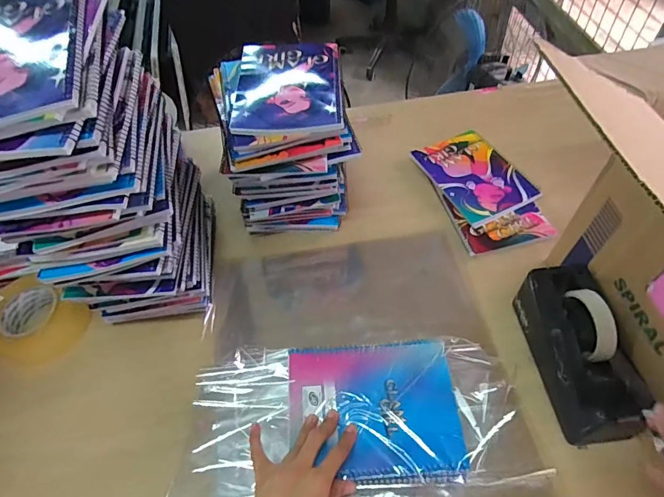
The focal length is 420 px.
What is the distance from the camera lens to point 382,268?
69.1cm

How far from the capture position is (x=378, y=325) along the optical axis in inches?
25.32

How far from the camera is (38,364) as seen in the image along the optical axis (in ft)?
2.082

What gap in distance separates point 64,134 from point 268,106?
0.943 feet

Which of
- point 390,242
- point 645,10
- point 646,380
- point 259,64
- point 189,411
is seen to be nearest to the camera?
point 646,380

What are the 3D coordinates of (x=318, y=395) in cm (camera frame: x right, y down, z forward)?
(-1.6, 18.1, 51.5)

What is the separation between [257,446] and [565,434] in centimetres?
37.1

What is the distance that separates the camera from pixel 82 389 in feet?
2.059

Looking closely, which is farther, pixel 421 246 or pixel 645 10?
pixel 645 10

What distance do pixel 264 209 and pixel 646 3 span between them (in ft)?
4.198

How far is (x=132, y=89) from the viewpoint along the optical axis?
0.461 metres

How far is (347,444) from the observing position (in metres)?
0.474

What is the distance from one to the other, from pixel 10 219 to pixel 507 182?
73.8 cm

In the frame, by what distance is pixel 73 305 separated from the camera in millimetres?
649

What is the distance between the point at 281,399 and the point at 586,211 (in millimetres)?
482

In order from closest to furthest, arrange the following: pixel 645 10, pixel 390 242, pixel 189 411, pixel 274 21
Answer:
1. pixel 189 411
2. pixel 390 242
3. pixel 645 10
4. pixel 274 21

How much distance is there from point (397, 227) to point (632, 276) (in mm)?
344

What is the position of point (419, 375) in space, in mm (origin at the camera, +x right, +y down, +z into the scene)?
(109, 157, 520)

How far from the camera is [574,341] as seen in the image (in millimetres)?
511

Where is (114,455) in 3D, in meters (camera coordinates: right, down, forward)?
(-0.298, 0.284, 0.576)

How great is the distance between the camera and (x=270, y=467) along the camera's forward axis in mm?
438

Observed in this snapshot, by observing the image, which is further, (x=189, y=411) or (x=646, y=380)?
(x=189, y=411)
